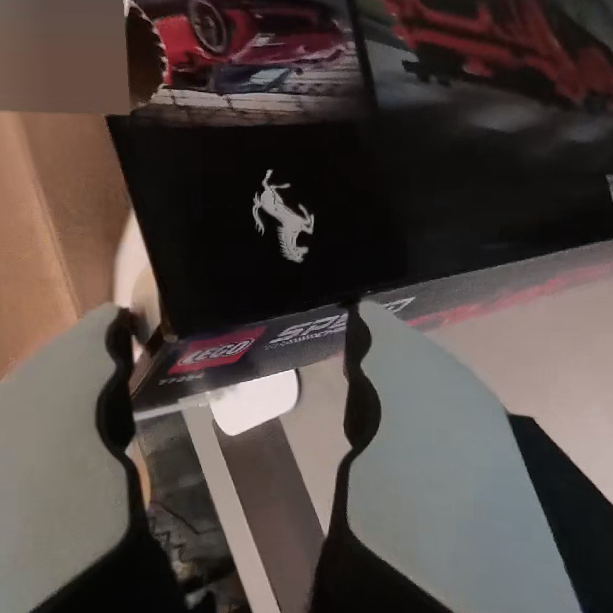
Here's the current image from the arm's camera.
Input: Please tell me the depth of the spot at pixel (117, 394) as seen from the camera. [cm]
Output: 9.5 cm.
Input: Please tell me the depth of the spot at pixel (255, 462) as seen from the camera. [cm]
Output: 58.1 cm.
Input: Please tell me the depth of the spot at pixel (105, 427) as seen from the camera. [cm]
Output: 8.9 cm.
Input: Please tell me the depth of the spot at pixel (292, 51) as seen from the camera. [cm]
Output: 15.8 cm.
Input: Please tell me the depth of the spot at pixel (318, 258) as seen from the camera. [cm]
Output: 13.9 cm.
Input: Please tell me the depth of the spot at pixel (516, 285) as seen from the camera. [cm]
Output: 22.1 cm.
